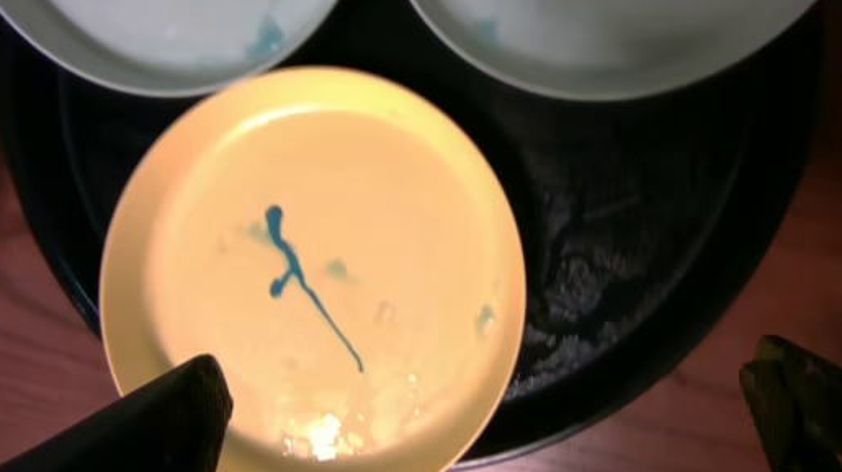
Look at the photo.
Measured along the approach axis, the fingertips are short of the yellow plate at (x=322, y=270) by 127 millimeters.
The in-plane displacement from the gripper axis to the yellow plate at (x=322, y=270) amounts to 67 millimeters to the left and 56 millimeters down.
